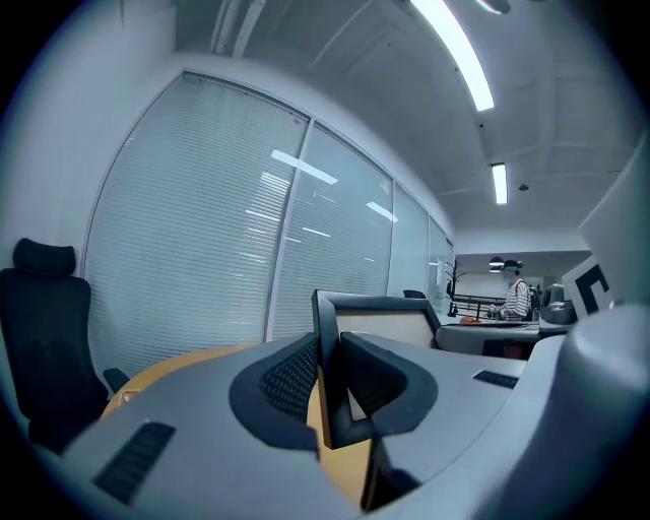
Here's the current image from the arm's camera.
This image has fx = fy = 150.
Which of point 194,187 or point 261,123 is the shorter distance from the camera?
point 194,187
